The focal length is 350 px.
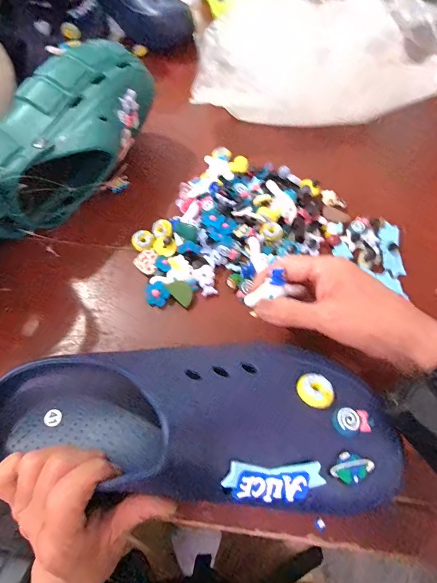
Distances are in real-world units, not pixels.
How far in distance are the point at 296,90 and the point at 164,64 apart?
30.2 centimetres

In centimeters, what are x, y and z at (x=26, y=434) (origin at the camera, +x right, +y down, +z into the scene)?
(-15.1, 11.3, 27.7)

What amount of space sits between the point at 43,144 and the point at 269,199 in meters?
0.239

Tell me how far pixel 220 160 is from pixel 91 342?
27.3cm

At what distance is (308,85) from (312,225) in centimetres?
20.3

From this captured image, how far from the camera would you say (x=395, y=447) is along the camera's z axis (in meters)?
0.229

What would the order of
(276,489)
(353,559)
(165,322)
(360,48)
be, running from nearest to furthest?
(276,489), (165,322), (360,48), (353,559)

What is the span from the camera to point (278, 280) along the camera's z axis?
0.284 m

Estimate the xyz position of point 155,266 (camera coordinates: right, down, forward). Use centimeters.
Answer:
(-6.7, -2.7, 37.0)

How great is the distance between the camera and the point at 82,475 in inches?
8.31

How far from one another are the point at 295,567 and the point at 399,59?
67.6 centimetres

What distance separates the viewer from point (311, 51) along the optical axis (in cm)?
44.1

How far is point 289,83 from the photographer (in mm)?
455

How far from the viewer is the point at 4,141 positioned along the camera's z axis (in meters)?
0.347

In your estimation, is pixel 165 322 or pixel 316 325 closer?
pixel 316 325

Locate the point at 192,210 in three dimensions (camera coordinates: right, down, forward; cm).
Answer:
(-3.0, -9.3, 40.2)

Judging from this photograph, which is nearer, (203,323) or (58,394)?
(58,394)

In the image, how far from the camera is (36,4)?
55.3 centimetres

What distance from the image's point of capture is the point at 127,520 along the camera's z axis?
0.739 ft

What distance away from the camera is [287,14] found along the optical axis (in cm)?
42.8

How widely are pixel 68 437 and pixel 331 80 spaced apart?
1.632 feet

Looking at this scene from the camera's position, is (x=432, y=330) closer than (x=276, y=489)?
No

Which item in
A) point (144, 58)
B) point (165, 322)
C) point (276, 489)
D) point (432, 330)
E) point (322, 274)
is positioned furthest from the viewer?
point (144, 58)
